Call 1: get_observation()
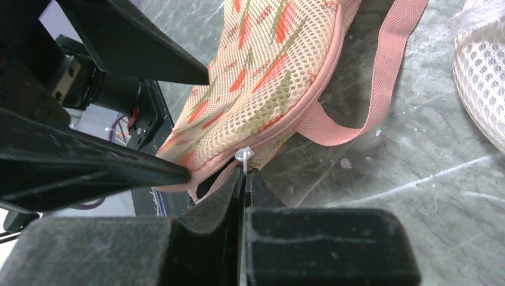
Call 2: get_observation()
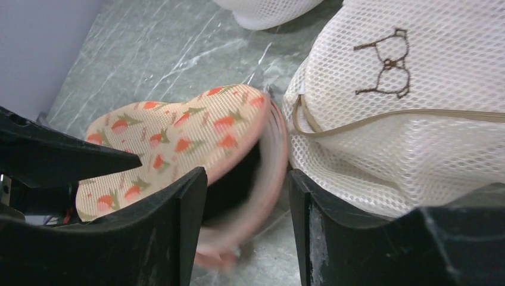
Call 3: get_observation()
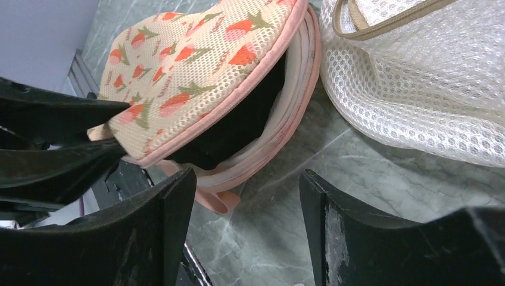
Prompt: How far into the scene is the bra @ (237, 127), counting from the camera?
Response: 0.180 m

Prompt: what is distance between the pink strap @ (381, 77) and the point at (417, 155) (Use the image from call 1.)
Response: 0.053 m

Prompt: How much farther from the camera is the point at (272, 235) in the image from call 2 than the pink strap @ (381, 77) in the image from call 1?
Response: 0.089 m

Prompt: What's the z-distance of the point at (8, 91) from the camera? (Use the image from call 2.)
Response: 0.556 m

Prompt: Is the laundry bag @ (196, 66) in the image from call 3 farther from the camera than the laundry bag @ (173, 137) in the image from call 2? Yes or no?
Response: no

